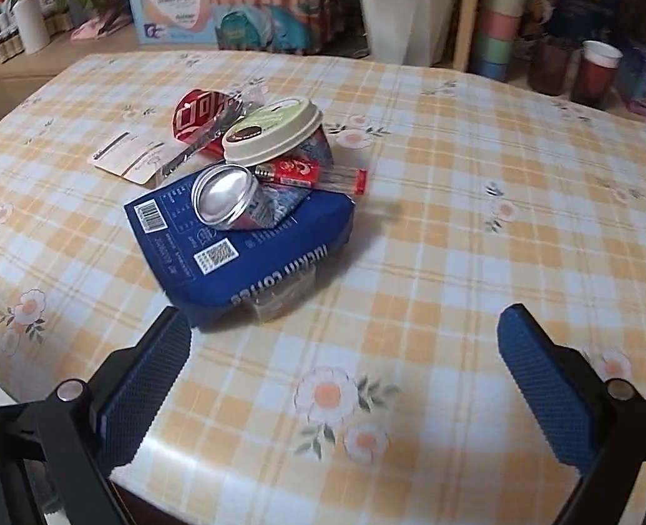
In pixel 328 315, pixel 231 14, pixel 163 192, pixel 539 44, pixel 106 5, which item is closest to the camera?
pixel 328 315

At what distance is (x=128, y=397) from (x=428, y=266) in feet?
0.839

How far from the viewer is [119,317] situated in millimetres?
274

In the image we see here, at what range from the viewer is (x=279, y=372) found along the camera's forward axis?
0.249m

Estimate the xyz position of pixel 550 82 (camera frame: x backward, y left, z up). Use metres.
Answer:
(-0.513, -0.386, 0.292)

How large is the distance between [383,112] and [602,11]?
0.606 metres

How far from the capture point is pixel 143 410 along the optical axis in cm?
8.5

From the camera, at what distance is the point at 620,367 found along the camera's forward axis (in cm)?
22.6

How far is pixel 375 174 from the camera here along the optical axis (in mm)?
367

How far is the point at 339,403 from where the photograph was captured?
0.236 meters

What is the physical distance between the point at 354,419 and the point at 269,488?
0.069 meters

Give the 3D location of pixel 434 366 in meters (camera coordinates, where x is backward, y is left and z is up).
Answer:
(-0.247, -0.074, -0.072)

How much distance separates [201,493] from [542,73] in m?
0.709

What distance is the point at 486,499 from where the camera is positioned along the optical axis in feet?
0.617

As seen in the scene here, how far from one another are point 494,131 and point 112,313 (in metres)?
0.447

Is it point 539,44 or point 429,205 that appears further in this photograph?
point 539,44

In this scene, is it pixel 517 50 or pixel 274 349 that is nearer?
pixel 274 349

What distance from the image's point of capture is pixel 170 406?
0.765ft

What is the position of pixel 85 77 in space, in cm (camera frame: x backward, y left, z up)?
(-57.1, 46.6, 33.0)

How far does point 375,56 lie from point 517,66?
0.280m

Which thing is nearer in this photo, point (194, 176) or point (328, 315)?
point (328, 315)

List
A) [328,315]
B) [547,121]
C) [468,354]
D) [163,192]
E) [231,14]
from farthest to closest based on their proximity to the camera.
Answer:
[231,14] > [547,121] > [163,192] > [328,315] > [468,354]

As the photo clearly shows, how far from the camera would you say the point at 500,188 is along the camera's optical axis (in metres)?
0.351
